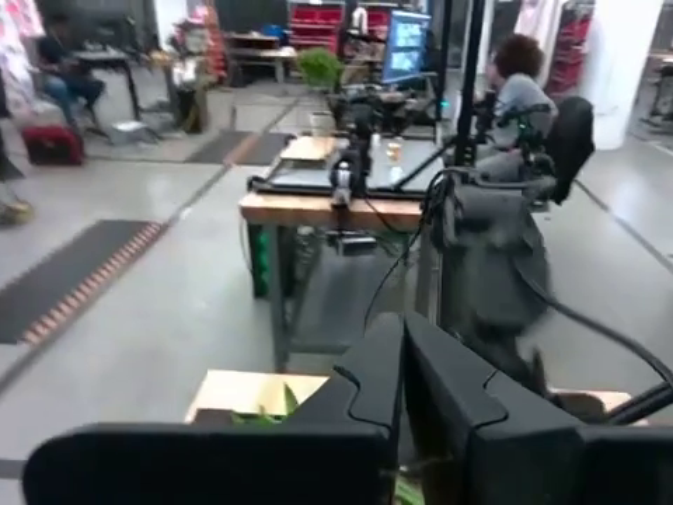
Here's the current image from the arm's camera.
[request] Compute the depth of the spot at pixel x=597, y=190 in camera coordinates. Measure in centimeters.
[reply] It's roughly 418.1 centimeters from the lens.
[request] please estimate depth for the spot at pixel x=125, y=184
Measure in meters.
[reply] It's 4.082 meters away.
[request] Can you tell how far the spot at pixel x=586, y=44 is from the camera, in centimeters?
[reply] Around 473.6 centimeters.
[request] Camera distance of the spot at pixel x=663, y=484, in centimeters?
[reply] Looks like 3.4 centimeters.
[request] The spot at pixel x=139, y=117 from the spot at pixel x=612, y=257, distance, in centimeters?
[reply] It's about 498.7 centimeters.
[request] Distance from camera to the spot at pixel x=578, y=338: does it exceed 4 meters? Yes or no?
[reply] No
